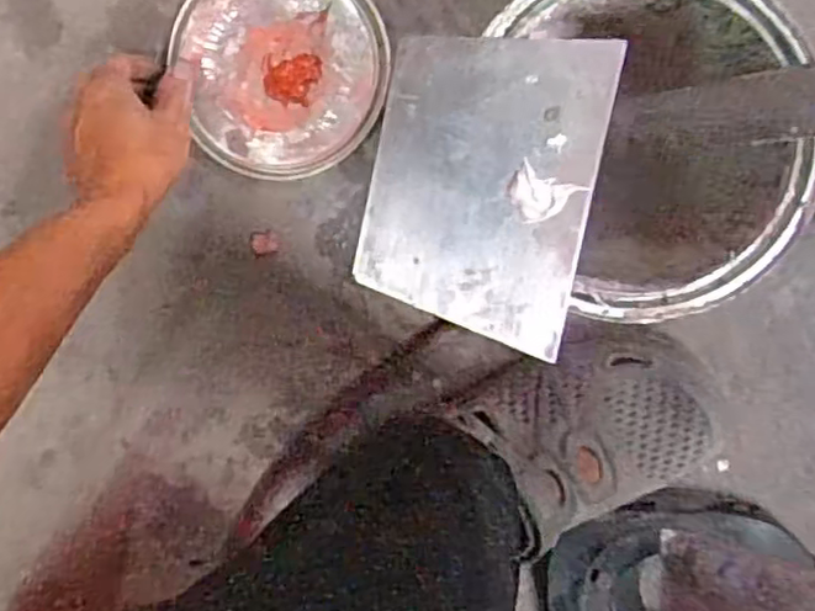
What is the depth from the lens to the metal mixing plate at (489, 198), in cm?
37.2
